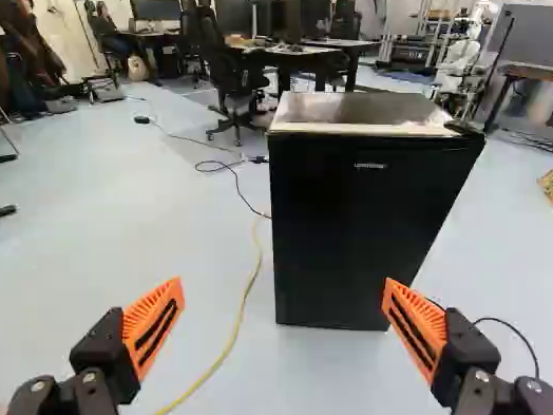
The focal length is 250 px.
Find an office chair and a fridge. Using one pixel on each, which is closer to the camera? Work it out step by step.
Office chair: pixel (232, 56), depth ≈ 196.6 cm
Fridge: pixel (357, 231), depth ≈ 69.5 cm
Compare the depths: 69.5 < 196.6
Closer: fridge
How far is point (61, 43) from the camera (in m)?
4.491
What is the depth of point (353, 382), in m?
0.878
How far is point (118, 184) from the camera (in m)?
1.943
